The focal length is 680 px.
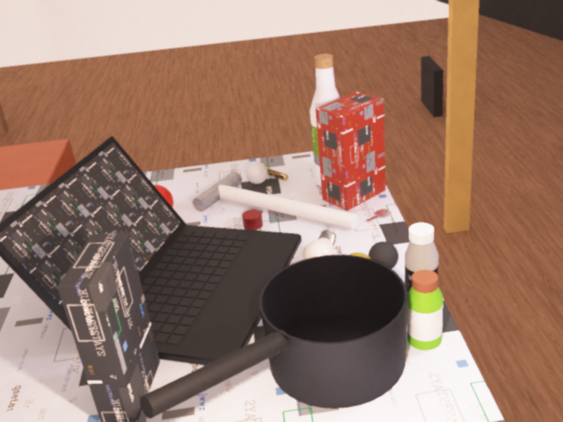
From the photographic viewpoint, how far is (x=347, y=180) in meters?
1.106

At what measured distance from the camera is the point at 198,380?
0.650m

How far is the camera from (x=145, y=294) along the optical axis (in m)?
0.959

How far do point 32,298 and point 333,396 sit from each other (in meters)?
0.500

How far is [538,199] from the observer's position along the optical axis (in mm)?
2760

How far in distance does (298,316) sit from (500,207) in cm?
205.6

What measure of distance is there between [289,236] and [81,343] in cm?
42.1

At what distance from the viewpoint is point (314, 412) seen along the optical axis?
0.749 meters

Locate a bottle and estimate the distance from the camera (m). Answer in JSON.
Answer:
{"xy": [425, 311], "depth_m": 0.788}

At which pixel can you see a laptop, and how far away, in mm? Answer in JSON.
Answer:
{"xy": [171, 254], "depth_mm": 1044}

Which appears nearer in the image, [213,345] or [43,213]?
[213,345]

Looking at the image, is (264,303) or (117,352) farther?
(264,303)

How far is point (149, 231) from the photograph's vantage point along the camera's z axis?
105.0 cm

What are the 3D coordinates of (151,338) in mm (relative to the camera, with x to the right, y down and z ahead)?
(-156, 153, 821)

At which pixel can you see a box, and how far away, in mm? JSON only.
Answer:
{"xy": [351, 149], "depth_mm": 1088}

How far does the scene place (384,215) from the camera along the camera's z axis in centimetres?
110.0

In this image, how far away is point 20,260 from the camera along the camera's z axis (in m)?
0.854

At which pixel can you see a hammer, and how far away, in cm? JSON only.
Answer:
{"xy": [271, 203], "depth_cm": 114.2}

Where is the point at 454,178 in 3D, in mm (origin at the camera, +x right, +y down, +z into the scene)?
(640, -122, 2481)

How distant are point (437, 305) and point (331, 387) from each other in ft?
0.529

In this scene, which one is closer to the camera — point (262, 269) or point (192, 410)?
point (192, 410)
